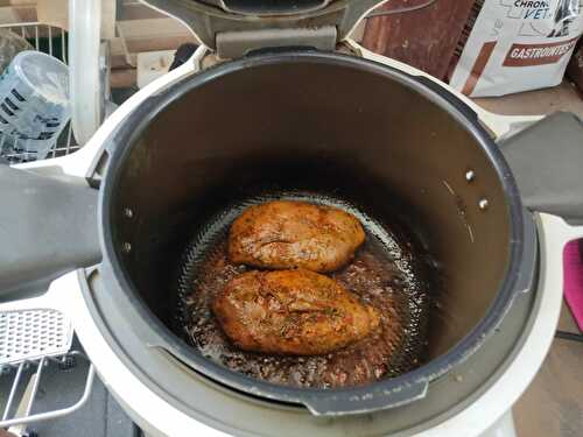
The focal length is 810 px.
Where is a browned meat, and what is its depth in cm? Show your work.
Location: (292, 314)
Edges: (212, 305), (379, 321)
Size in pixels = √((379 - 212)² + (321 - 305)²) = 168 px
Real size ≈ 14.0 cm
Distance from the camera = focal length · real size / size in pixels = 810 · 14.0 / 168 = 67.5 cm
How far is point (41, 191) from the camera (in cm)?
58.5
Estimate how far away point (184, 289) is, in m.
0.737
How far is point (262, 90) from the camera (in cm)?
66.8
